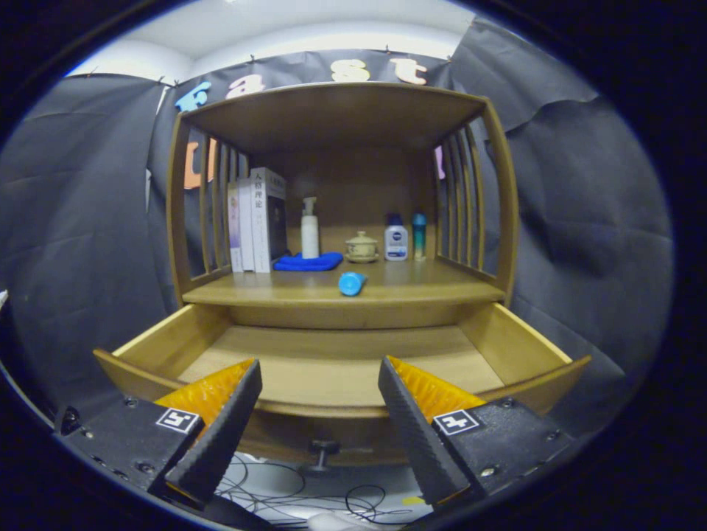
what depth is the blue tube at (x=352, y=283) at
32.6 cm

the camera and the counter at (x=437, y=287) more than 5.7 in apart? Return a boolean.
true

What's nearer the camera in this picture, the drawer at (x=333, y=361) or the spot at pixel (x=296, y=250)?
the drawer at (x=333, y=361)

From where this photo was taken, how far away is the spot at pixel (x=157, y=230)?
87.8 cm

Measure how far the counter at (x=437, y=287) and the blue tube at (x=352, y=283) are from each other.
13.7 cm

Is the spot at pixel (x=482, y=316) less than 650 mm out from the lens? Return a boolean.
true

